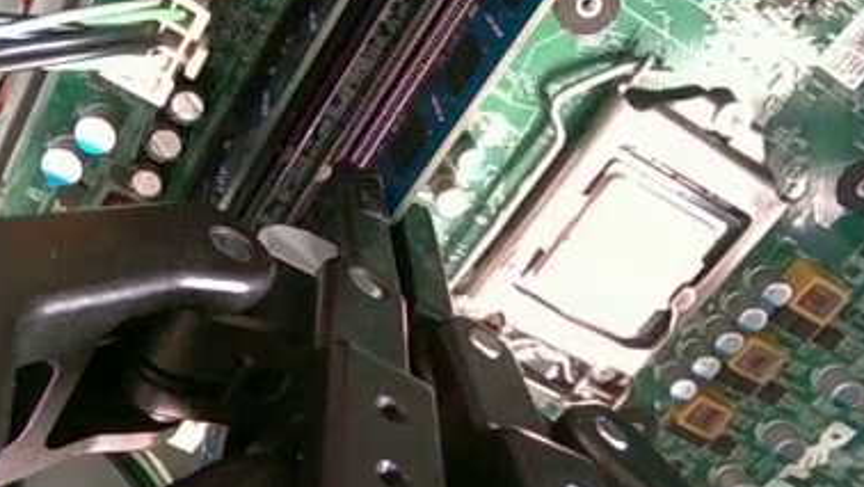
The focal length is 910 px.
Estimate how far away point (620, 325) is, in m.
0.198
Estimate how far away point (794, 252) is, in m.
0.193
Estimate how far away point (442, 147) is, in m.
0.161
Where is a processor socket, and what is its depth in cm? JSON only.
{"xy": [632, 232], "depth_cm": 18.6}
